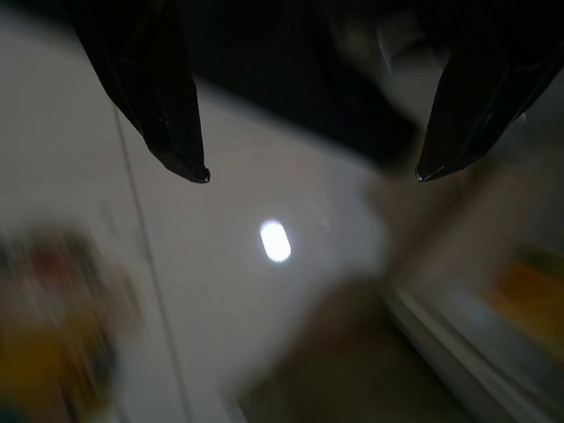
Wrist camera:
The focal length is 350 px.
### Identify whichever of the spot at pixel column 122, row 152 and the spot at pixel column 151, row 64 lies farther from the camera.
It would be the spot at pixel column 122, row 152.

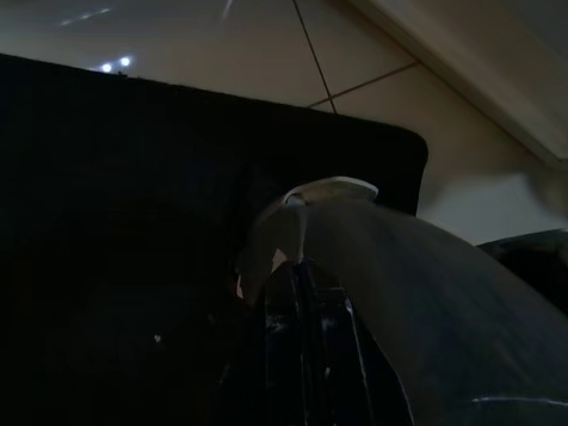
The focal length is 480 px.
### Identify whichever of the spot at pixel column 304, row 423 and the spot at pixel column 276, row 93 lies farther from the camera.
It would be the spot at pixel column 276, row 93.

